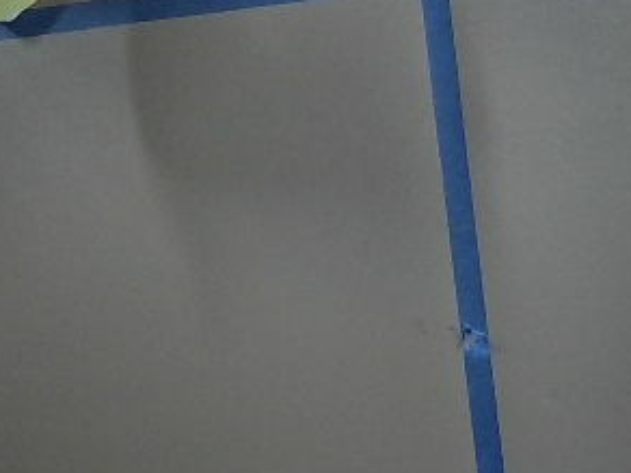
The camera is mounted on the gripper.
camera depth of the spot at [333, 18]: 35.7 centimetres.
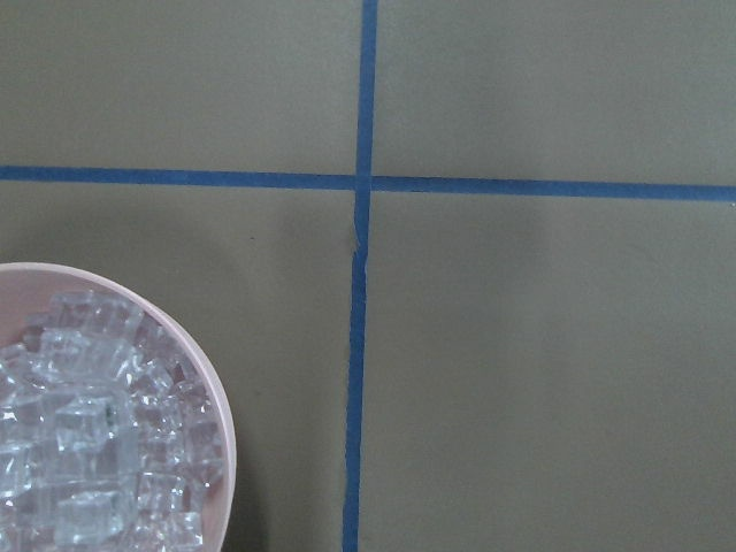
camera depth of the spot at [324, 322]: 34.6 centimetres.
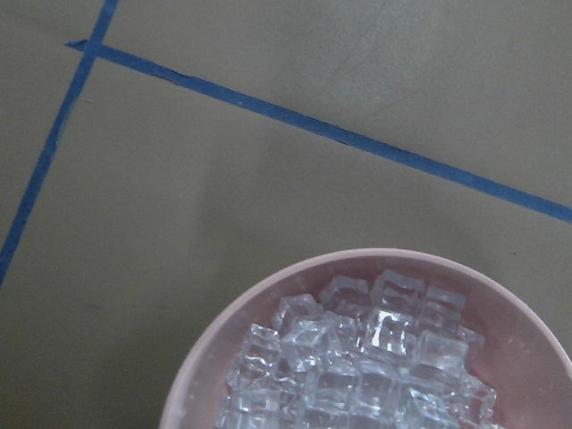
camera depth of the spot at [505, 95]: 29.6 centimetres.
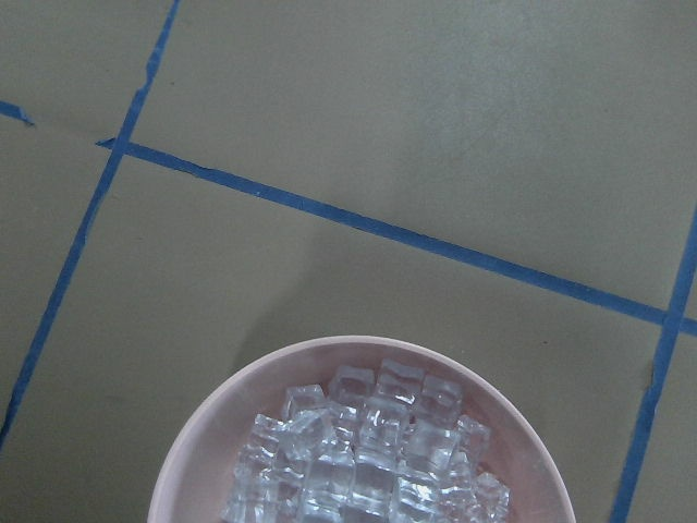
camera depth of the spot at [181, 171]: 37.1 centimetres.
